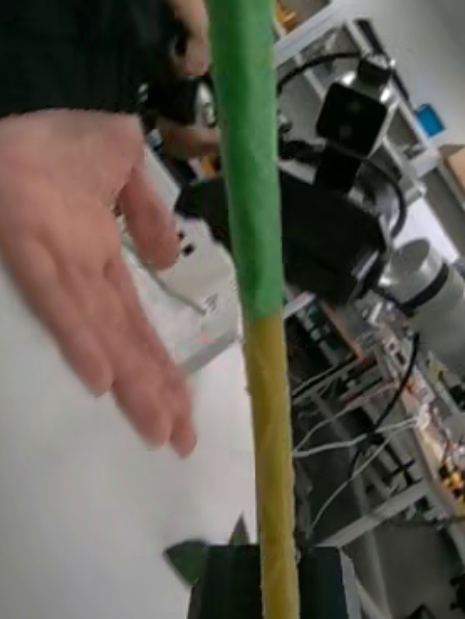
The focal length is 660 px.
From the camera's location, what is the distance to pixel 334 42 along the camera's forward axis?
5251 mm

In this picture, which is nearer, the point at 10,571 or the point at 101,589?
the point at 10,571

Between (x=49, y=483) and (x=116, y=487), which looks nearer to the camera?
(x=49, y=483)

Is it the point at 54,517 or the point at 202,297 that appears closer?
the point at 54,517

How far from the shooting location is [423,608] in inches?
151.70

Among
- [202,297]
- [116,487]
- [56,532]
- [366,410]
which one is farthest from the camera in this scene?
[366,410]

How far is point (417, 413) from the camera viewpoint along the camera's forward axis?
3329 millimetres

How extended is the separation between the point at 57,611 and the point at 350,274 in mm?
294

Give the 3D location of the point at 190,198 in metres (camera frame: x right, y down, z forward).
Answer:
(-0.024, -0.066, 0.387)

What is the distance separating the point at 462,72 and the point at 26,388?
18.545 feet

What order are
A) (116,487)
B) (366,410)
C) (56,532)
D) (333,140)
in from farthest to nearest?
(366,410) > (116,487) > (56,532) > (333,140)

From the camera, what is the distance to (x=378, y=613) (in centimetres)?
298.6

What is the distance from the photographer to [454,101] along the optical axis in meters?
5.416

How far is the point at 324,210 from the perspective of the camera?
394mm

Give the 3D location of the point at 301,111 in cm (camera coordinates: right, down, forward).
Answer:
(58.8, -170.1, 546.9)

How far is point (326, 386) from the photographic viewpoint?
437.6 cm

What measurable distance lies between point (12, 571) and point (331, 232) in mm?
296

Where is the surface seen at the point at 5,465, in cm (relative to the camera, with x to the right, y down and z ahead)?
(-16.1, 11.0, 49.6)

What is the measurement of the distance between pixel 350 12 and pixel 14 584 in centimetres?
555.0

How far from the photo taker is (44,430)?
562 mm

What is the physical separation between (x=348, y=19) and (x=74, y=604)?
546.8 centimetres

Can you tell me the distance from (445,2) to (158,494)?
5413 millimetres

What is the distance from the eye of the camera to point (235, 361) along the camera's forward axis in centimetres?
115.4
